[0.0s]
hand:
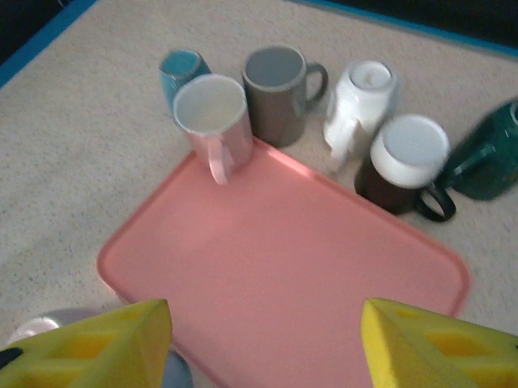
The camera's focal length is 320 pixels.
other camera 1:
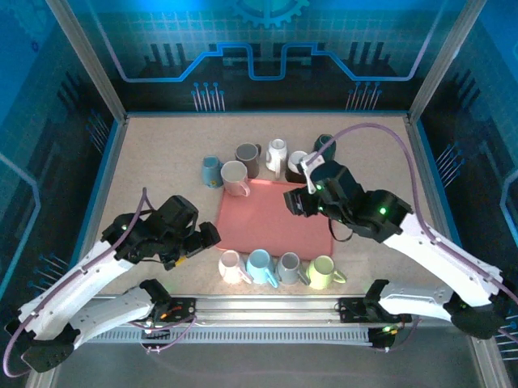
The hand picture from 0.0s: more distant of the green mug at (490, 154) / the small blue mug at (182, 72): small blue mug
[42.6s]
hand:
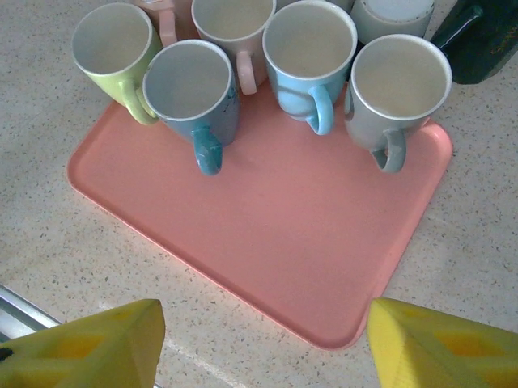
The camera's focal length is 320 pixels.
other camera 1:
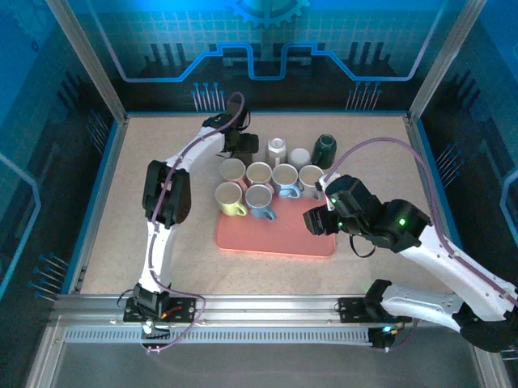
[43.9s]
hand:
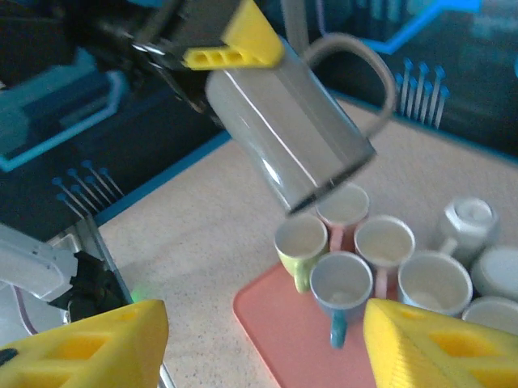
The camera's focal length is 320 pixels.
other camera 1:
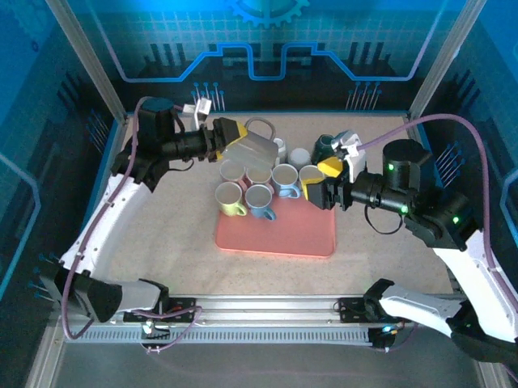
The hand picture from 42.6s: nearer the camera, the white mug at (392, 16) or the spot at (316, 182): white mug at (392, 16)
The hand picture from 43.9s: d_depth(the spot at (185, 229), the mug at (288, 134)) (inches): 19.2
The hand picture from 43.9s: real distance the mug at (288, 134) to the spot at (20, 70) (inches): 9.2
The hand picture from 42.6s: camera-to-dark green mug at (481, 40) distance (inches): 12.1
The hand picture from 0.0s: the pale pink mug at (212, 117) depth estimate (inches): 13.9
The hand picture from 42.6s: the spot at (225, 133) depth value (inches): 12.7
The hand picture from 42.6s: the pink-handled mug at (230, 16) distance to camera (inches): 12.5
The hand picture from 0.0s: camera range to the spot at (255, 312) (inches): 14.1
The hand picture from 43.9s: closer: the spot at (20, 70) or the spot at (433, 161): spot at (20, 70)
